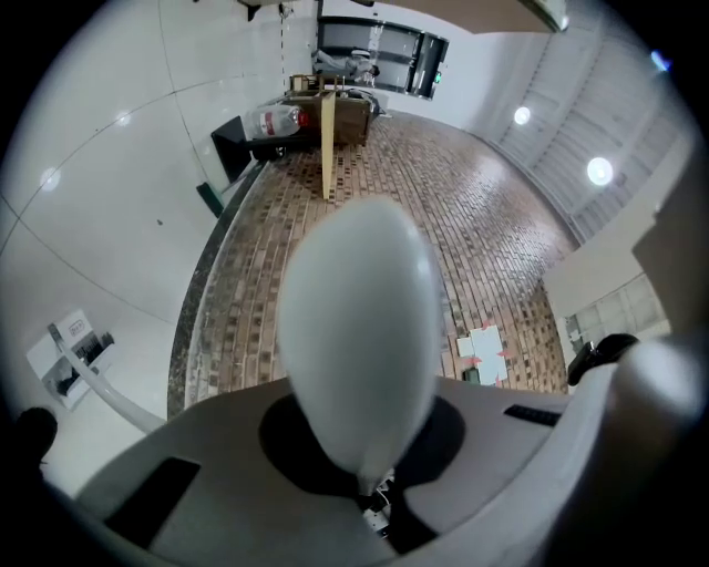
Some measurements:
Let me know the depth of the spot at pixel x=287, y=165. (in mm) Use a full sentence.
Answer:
From where the picture was taken, the spot at pixel x=287, y=165 is about 1226 millimetres away.
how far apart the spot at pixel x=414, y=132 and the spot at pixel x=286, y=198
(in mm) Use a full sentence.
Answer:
The direct distance between the spot at pixel x=414, y=132 and the spot at pixel x=286, y=198 works out to 2799 millimetres.
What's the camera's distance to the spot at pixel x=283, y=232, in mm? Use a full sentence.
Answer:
The estimated depth of the spot at pixel x=283, y=232 from the camera is 879 millimetres.
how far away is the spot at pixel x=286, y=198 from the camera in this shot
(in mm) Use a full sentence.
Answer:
The z-distance from the camera to the spot at pixel x=286, y=198 is 1015 millimetres.
